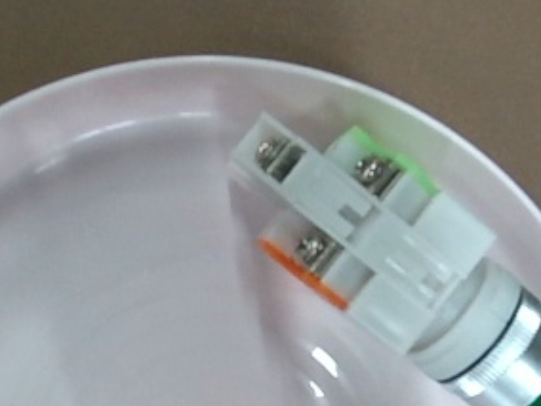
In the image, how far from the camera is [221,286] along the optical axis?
6.67 inches

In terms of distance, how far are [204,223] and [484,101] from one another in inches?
2.80

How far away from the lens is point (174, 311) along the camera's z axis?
169mm

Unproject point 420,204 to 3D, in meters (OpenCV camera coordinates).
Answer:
(0.028, 0.001, 0.138)

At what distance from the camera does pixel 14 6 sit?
6.73 inches

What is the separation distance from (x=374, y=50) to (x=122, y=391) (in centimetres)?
9.8

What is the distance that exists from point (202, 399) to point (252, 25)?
0.086 metres

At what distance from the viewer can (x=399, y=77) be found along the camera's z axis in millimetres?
175

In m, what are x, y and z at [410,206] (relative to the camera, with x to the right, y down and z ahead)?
(0.026, 0.001, 0.137)

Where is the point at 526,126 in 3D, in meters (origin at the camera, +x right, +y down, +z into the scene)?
(0.060, -0.018, 0.176)

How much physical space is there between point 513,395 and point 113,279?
0.091 metres

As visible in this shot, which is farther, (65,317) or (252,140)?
(65,317)

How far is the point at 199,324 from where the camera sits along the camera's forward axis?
0.169 m

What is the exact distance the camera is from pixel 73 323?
16.7 centimetres

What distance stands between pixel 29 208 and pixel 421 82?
0.306ft

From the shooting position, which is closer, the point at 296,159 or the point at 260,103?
the point at 296,159

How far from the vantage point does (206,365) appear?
0.555 ft

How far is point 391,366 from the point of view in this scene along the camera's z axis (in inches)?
6.74

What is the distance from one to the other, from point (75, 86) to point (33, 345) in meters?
0.059

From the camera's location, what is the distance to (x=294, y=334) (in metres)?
0.170
